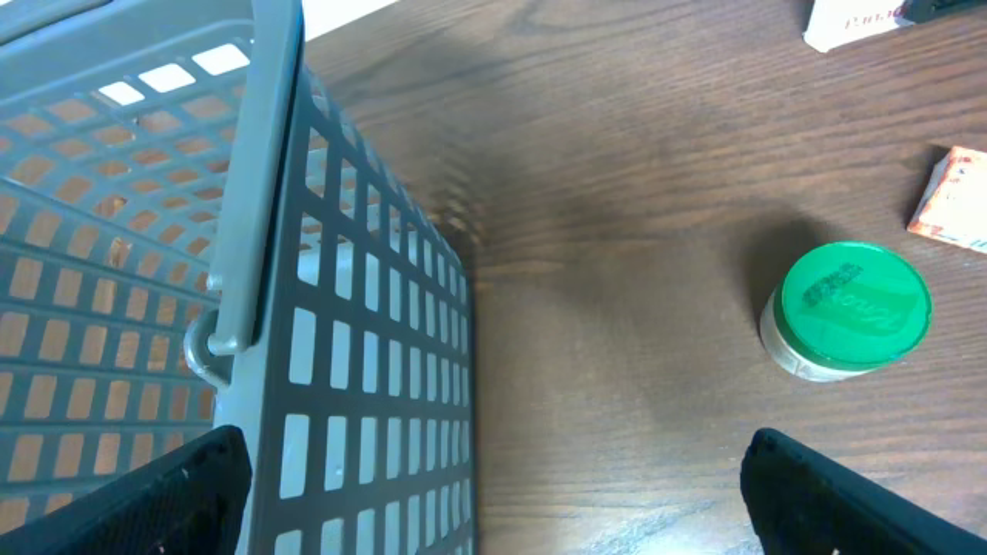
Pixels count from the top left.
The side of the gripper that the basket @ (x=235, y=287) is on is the left.
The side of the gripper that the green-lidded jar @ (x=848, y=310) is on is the right.
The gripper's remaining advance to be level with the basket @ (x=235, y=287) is 44 millimeters.
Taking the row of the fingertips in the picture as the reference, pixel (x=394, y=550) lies below it.
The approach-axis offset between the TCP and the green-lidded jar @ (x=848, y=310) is 148 millimeters.
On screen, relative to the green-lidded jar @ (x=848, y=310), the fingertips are lower.
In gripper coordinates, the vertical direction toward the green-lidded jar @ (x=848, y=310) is down.
